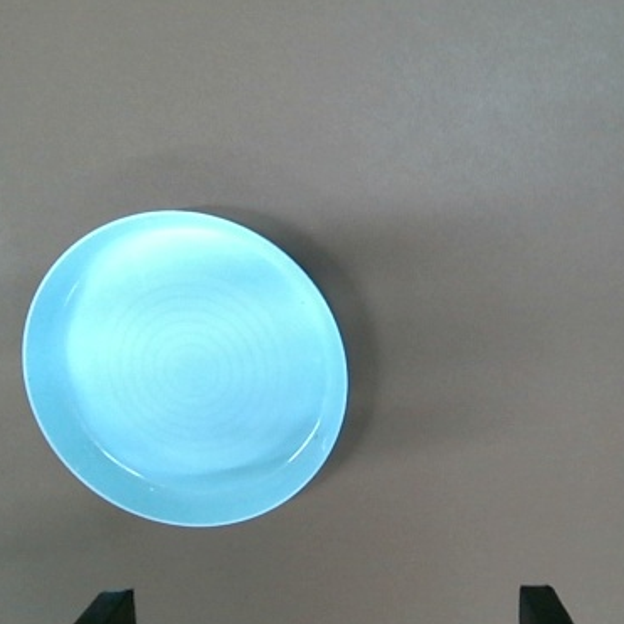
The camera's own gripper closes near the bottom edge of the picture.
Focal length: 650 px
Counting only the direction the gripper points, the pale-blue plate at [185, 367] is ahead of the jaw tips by 228 millimeters.
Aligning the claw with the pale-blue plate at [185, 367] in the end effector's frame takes 97 millimeters left and 31 millimeters up.
